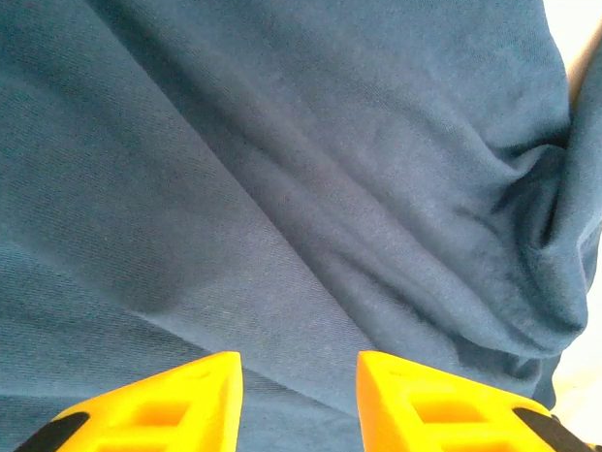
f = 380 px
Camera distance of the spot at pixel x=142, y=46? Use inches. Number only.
4.2

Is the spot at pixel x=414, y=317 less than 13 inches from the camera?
yes

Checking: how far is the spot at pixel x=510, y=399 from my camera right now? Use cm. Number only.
6.6

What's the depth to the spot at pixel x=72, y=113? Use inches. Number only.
3.9

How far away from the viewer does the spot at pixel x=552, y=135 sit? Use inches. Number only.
7.5

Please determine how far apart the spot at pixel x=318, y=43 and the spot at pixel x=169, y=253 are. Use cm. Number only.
8.4

